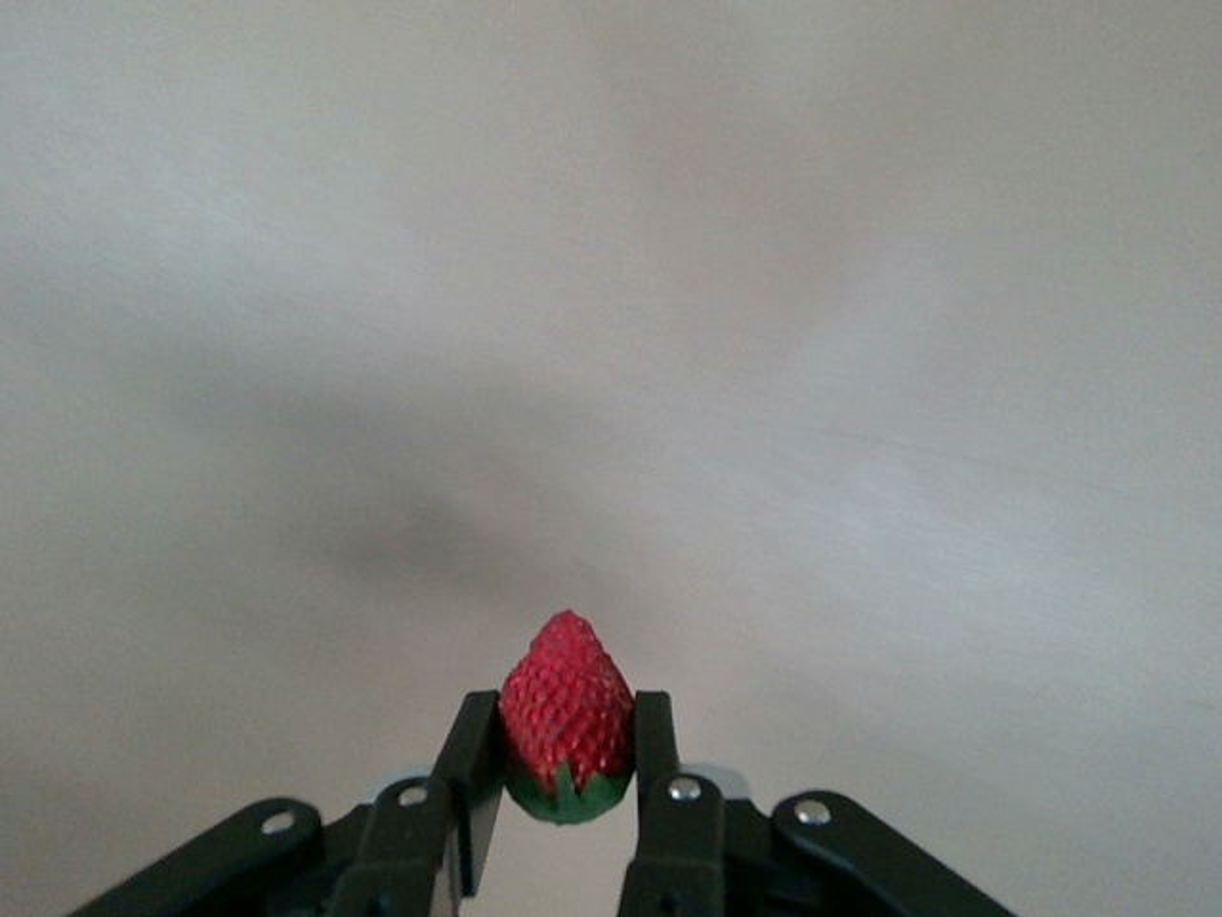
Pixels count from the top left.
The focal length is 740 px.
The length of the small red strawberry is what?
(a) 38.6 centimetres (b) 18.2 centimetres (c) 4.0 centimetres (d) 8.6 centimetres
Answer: c
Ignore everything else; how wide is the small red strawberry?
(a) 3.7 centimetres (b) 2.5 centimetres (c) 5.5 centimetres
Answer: b
